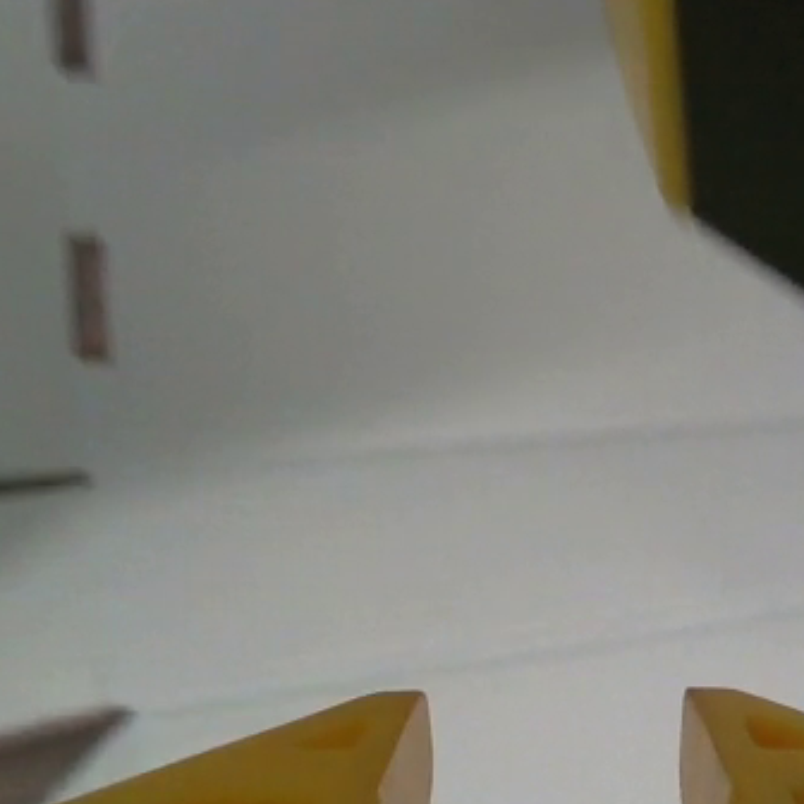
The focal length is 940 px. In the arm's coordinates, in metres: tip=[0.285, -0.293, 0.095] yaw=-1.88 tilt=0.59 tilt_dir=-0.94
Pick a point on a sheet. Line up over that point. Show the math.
Sheet: pixel (364, 415)
Going straight down, the gripper lands at: (387, 594)
Error right in the image ~ -0.005 m
Error up in the image ~ 0.032 m
Image right, in the arm's axes = (cos(yaw), sin(yaw)) = (cos(-1.88), sin(-1.88)) = (-0.304, -0.953)
Image up, in the arm's axes = (-sin(yaw), cos(yaw)) = (0.953, -0.304)
Move = error right * image right + error up * image up = -0.005 * (-0.304, -0.953) + 0.032 * (0.953, -0.304) = (0.032, -0.005) m
Goal = tip + move = (0.285, -0.293) + (0.032, -0.005) = (0.317, -0.298) m
Length of the move = sqrt(0.032**2 + (-0.005)**2) = 0.032 m
Lined up already (within 0.02 m)? 0.032 >= 0.02, so no
